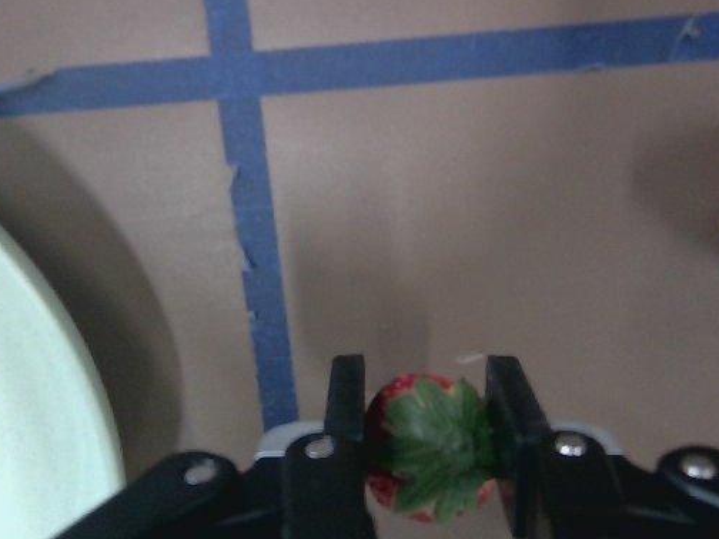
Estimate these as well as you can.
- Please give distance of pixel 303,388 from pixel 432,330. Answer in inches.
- 1.8 inches
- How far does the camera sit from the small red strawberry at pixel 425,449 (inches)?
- 5.4 inches
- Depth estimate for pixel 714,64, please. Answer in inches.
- 6.7 inches
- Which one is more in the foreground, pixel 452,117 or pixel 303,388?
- pixel 452,117
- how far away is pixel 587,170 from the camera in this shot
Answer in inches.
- 7.2 inches
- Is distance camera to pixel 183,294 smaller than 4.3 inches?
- no
